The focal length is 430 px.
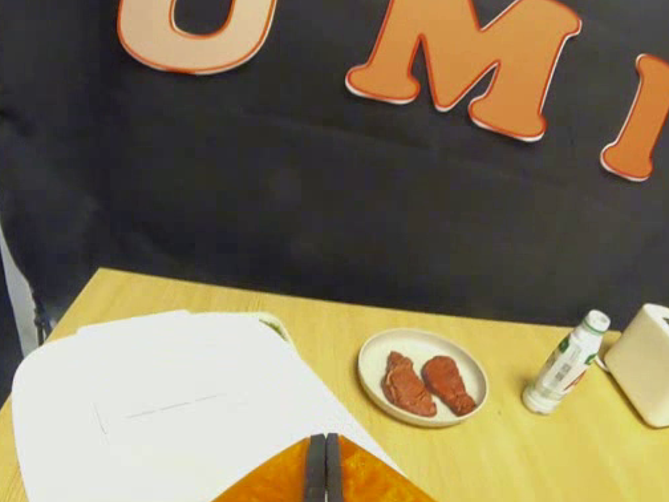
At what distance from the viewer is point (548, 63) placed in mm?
596

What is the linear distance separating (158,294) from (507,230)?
651mm

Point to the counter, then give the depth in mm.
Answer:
(535, 464), 481 mm

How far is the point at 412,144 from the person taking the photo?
0.691 metres

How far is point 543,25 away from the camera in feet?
1.838

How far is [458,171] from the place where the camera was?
28.10 inches

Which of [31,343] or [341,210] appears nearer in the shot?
[341,210]

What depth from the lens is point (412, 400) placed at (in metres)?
0.546

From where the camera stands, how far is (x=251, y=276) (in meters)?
0.841

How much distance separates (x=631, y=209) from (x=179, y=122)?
2.965 ft

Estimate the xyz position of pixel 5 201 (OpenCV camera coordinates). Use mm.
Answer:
(-751, -141, 758)

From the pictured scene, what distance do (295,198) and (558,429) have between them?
0.630 m

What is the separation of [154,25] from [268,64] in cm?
22.2

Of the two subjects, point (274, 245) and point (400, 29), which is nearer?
point (400, 29)

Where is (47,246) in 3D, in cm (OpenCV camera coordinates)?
(-66.5, -2.0, 82.5)

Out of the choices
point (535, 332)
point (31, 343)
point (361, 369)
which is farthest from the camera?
point (31, 343)

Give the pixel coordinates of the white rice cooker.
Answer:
(163,424)

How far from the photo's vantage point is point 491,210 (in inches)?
29.49

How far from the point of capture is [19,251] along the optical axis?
836mm
